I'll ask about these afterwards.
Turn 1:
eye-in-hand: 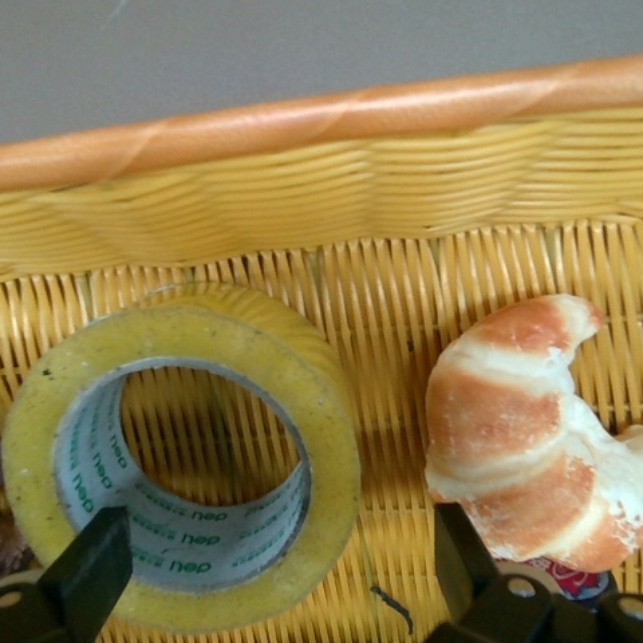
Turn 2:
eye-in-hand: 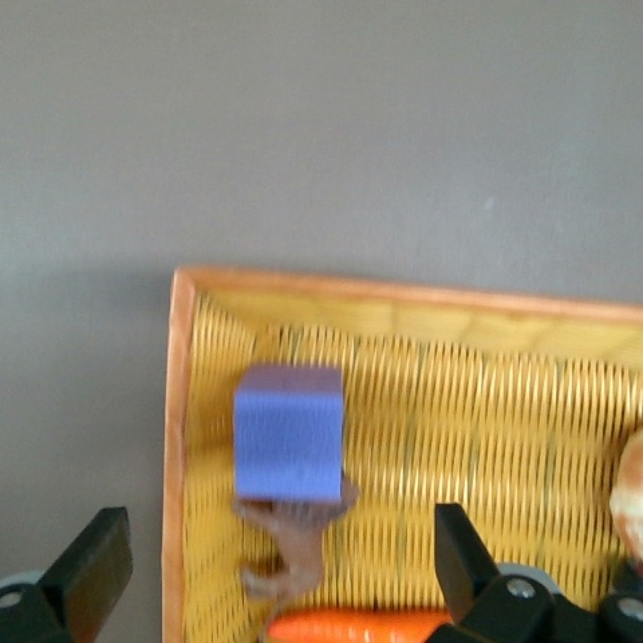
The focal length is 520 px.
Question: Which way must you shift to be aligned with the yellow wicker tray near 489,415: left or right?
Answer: Right.

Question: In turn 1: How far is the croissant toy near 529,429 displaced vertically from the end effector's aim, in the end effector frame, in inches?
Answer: 1.1 inches up.

